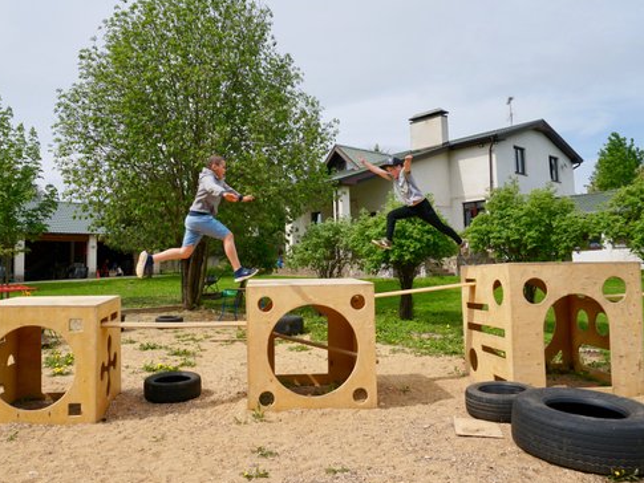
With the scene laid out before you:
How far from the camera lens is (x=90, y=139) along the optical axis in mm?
14540

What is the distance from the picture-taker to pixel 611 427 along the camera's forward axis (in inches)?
153

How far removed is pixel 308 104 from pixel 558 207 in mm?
8601

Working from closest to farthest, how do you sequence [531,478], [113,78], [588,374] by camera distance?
[531,478]
[588,374]
[113,78]

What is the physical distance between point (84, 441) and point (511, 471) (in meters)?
3.84

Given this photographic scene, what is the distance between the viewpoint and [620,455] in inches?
150

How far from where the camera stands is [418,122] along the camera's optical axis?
28.2m

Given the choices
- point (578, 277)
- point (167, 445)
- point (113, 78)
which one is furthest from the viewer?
point (113, 78)

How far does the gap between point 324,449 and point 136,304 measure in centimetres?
1464

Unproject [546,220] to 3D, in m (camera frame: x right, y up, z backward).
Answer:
(5.48, 0.50, -12.20)

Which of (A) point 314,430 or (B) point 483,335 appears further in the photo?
(B) point 483,335

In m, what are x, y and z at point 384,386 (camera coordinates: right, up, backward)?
(0.84, -1.97, -6.64)

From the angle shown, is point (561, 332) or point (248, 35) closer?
point (561, 332)

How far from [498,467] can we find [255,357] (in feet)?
9.10

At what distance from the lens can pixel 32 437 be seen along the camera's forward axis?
15.4 ft

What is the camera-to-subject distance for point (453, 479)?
12.0 feet

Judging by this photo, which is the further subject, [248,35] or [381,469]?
[248,35]

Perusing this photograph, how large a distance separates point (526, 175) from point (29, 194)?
24.6 metres

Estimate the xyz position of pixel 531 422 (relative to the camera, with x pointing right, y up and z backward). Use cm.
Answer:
(176, -153, -419)

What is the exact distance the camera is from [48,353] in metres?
9.13

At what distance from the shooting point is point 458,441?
14.8 ft

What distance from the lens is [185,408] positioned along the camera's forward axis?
224 inches

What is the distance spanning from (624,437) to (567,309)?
4.30 m
